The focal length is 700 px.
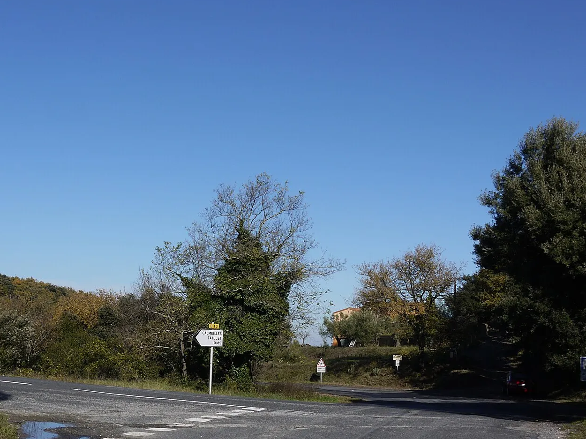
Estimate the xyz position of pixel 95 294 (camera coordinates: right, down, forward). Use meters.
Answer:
(-21.51, 8.23, 74.44)

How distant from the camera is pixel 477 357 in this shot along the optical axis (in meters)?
70.3

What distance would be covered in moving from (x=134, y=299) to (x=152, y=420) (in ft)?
101

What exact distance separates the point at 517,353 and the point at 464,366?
14.7 feet

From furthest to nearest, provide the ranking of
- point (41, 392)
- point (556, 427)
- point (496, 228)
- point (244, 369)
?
point (244, 369), point (496, 228), point (41, 392), point (556, 427)

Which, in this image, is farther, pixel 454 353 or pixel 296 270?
pixel 454 353

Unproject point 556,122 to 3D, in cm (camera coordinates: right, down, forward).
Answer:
(921, -339, 2594)

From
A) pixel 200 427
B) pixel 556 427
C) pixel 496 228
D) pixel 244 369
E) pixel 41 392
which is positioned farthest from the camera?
pixel 244 369

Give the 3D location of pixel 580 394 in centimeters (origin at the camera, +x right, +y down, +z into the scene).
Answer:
(1372, 848, 3476)

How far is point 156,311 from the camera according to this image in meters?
35.2

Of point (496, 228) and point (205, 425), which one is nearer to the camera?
point (205, 425)

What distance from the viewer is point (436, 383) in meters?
56.7

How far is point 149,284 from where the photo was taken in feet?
138

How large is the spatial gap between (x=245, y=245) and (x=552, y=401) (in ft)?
51.6

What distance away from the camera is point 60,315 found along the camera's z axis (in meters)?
53.2

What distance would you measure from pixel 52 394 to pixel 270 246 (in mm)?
15137

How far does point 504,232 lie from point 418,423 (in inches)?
427

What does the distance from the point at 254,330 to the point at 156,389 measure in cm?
536

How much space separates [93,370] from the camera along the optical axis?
3488cm

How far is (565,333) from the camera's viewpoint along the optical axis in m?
22.1

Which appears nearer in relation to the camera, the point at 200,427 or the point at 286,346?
the point at 200,427

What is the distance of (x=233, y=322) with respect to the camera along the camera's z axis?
105 feet

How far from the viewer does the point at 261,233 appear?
1321 inches
